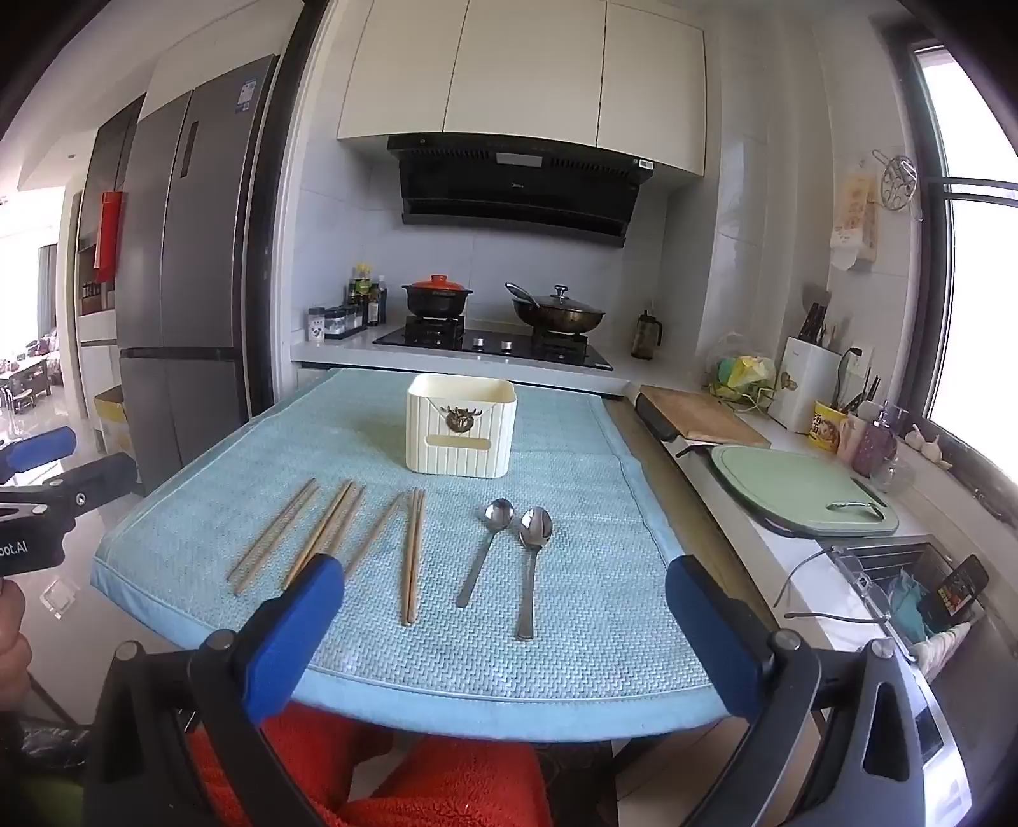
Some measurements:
<question>depth of the wooden board seen at (701, 417)
[millimetres] Roughly is fine.</question>
<answer>770 mm.</answer>
<question>In the real world, how wide is the cream utensil holder seen at (461, 420)? [millimetres] Roughly is fine.</question>
<answer>159 mm.</answer>
<question>how far away is the green board seen at (786, 486) from the camera in this shot
[millimetres] Roughly is fine.</question>
<answer>509 mm.</answer>
